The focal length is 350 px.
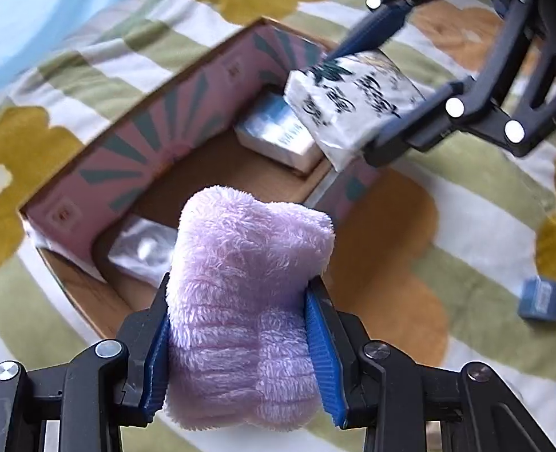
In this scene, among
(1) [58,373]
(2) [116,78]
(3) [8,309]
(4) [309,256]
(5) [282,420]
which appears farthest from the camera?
(2) [116,78]

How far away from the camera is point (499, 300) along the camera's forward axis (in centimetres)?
32.1

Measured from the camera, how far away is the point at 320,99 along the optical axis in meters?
0.17

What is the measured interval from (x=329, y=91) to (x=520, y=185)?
0.33 m

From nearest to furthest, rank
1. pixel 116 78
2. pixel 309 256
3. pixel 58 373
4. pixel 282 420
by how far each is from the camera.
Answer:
1. pixel 58 373
2. pixel 282 420
3. pixel 309 256
4. pixel 116 78

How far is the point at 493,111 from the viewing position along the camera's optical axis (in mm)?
131

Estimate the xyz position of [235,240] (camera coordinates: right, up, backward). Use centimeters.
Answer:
(-1.3, -0.5, -11.0)

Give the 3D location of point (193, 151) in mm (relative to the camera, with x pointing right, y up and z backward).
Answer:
(-97, 86, -391)

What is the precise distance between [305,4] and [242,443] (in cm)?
66.9

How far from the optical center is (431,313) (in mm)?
320

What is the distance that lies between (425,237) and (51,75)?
2.029ft

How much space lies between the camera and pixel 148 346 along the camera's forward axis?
0.269 ft

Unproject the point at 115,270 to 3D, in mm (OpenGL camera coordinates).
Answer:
(-162, -48, -326)

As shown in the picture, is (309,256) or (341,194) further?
(341,194)

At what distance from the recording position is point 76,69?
48.9 centimetres

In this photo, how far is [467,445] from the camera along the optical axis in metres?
0.06

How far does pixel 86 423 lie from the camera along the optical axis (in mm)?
54

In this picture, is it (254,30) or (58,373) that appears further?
(254,30)

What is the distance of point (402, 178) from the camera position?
0.37 meters

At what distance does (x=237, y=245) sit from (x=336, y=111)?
93 millimetres

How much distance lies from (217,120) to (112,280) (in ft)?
0.68

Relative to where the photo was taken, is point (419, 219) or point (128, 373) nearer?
point (128, 373)

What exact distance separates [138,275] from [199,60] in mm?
224
